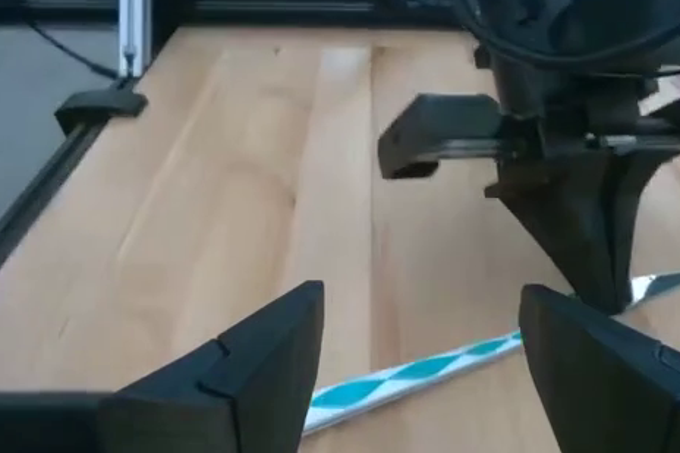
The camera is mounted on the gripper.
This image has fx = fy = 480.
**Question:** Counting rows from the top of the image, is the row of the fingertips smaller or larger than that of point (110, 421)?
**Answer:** smaller

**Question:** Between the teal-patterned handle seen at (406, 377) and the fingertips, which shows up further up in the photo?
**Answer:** the fingertips

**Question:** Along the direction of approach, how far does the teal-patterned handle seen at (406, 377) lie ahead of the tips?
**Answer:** about 7.2 centimetres

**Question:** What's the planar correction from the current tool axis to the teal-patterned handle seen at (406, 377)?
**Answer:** left 0.3 centimetres, down 8.0 centimetres

